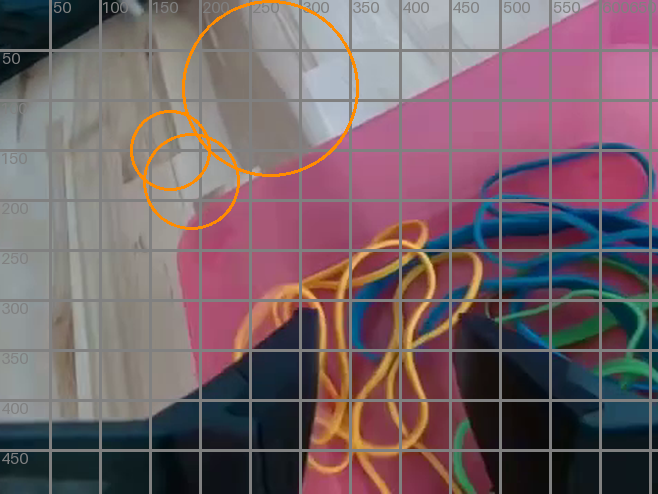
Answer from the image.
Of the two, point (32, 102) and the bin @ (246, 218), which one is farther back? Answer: point (32, 102)
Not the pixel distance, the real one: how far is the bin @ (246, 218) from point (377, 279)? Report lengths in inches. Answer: 2.4 in
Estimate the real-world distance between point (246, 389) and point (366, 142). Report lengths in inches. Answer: 4.7 in
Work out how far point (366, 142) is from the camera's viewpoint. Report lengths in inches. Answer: 6.5 in
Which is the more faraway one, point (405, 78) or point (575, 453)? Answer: point (405, 78)
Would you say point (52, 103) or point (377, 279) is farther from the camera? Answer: point (52, 103)
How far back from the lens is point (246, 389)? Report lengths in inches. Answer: 2.6 in
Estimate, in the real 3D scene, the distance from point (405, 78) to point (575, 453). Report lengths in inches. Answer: 8.6 in
